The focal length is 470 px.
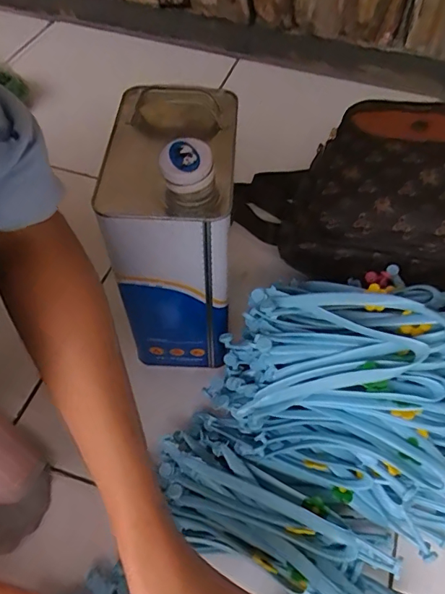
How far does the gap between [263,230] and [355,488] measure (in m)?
0.337

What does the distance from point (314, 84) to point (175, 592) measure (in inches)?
32.30

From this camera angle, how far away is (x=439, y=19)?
0.739 m

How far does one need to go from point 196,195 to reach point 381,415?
0.229 meters

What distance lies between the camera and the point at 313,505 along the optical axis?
394 mm

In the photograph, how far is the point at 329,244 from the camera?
523 mm

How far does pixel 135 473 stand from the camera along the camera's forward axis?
0.274 metres

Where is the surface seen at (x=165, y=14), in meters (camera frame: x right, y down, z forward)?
(-0.104, -0.519, 0.875)

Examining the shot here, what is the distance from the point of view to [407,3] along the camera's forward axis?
743 millimetres

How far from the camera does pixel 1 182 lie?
0.256 meters

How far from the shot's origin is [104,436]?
0.920 ft

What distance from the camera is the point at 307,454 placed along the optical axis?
41.6cm

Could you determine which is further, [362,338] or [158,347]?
[158,347]

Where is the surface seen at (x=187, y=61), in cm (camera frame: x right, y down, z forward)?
(-6.7, -45.3, 91.5)

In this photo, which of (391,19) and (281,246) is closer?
(281,246)

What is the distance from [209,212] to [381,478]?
25.4 cm

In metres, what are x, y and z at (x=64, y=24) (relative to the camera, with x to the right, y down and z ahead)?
(-0.307, -0.531, 0.934)

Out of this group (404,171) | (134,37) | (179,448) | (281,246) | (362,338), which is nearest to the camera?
(362,338)

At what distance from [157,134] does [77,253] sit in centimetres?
16.5

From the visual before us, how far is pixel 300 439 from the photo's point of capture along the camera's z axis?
0.410m

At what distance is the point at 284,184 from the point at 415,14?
37.8cm

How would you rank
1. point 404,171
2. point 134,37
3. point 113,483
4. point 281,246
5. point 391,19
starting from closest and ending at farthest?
point 113,483
point 404,171
point 281,246
point 391,19
point 134,37

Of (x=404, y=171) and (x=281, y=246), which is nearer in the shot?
(x=404, y=171)
